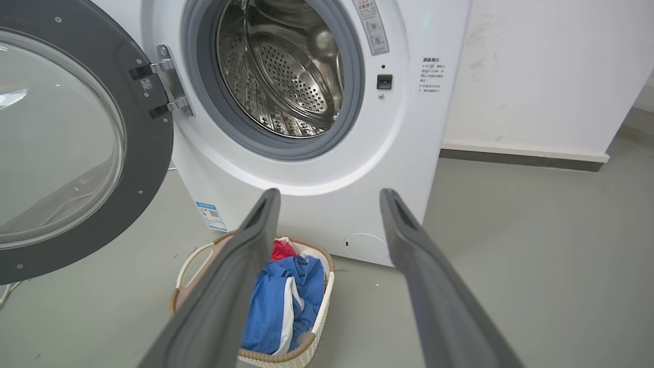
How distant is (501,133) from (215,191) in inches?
39.15

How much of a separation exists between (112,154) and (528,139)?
1218mm

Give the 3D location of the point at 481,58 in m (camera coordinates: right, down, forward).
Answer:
(0.508, -0.397, 0.805)

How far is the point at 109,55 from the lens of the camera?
0.395 m

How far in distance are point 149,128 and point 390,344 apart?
0.655 metres

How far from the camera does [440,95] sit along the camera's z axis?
35.6cm

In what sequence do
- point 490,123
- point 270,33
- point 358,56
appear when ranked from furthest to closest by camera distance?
point 490,123, point 270,33, point 358,56

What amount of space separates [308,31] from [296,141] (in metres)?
0.393

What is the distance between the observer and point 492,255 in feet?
2.215

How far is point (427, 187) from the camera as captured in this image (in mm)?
458

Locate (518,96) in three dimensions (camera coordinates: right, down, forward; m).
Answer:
(0.656, -0.287, 0.836)

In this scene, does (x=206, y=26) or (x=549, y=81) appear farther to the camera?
(x=549, y=81)

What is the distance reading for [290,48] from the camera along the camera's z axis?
75.8 cm

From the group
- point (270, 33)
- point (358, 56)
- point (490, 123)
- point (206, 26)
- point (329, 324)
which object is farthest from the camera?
point (490, 123)

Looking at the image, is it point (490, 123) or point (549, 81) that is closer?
point (549, 81)

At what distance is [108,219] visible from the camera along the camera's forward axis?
46.1cm

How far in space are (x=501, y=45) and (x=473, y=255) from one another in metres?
0.651

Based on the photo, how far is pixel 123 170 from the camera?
459 millimetres

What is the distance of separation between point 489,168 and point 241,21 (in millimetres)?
996

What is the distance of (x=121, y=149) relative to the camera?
1.468 ft

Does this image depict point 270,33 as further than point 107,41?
Yes

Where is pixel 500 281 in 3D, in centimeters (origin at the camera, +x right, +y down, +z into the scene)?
(43.8, 25.1, 61.7)

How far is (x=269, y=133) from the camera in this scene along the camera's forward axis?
1.943 ft
